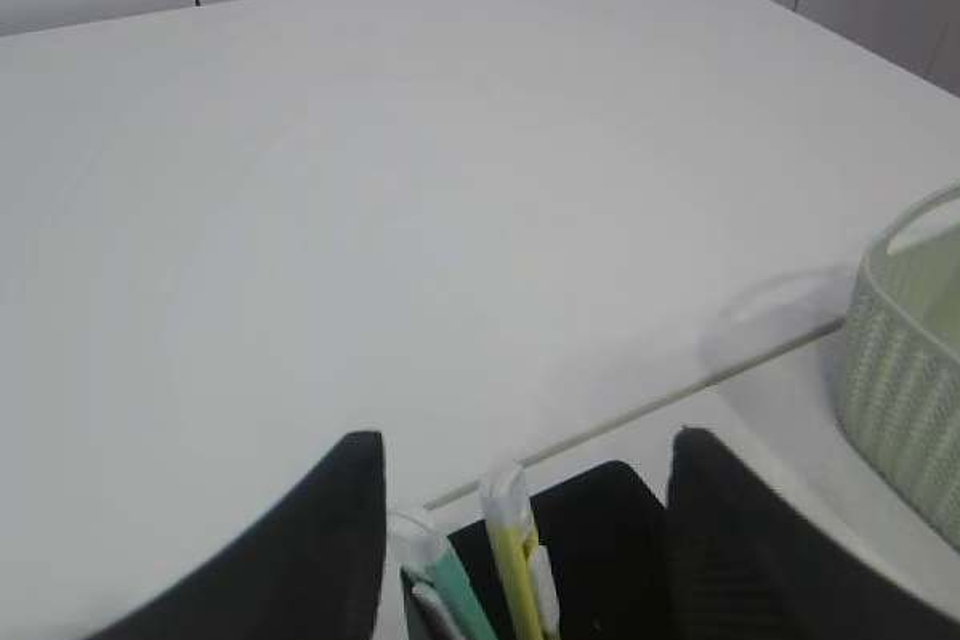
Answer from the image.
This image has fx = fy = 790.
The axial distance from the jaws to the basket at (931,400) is 16.4 centimetres.
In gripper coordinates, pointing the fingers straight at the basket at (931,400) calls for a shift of 15.5 centimetres right and 7.8 centimetres down.
